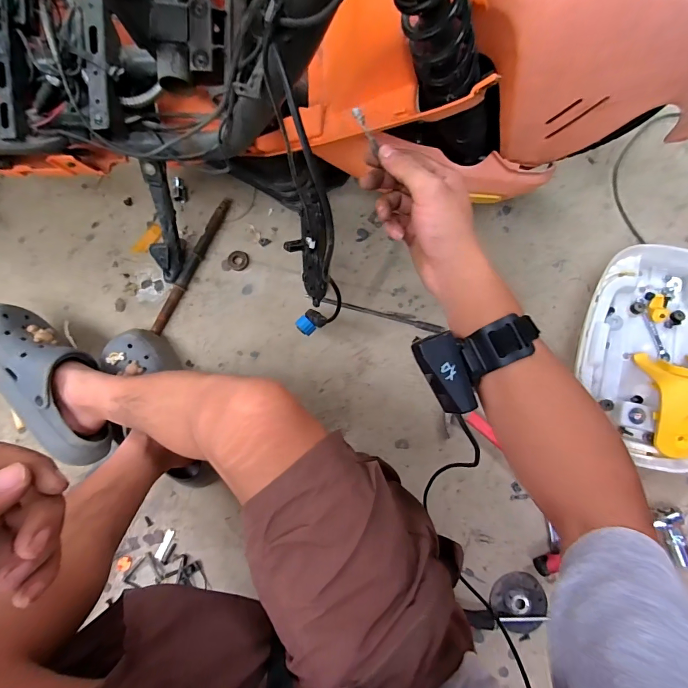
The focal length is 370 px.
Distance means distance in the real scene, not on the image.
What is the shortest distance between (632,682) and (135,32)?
0.630 m

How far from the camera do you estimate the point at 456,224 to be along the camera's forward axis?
0.979 ft

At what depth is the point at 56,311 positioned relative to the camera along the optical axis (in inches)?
26.01

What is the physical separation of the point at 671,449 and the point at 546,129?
535 mm

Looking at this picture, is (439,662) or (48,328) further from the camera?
(48,328)

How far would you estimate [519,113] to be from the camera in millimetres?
370

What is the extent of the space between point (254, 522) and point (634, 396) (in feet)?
2.087

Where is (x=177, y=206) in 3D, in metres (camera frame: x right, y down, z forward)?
(-0.296, -0.244, 0.690)

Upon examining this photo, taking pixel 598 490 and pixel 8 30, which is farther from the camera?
pixel 8 30

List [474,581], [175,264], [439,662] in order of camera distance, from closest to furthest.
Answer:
1. [439,662]
2. [474,581]
3. [175,264]

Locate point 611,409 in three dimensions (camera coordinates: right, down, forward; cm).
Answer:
(43.4, 10.9, 57.5)

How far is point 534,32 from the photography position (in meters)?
0.306

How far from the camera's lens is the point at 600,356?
1.955 feet

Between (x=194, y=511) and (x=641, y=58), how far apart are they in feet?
2.499

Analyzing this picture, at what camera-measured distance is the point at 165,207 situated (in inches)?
23.66

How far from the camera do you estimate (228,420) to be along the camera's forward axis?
32.7cm

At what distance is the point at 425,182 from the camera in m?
0.300

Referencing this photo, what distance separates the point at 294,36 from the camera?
263 mm

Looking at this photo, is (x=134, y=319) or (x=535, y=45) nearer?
(x=535, y=45)

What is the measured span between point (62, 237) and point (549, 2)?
30.43 inches

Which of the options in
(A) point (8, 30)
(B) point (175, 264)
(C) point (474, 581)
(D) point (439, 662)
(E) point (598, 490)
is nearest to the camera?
(E) point (598, 490)

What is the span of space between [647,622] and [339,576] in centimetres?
21.2

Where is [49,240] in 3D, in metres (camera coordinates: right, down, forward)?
(-0.525, -0.181, 0.692)
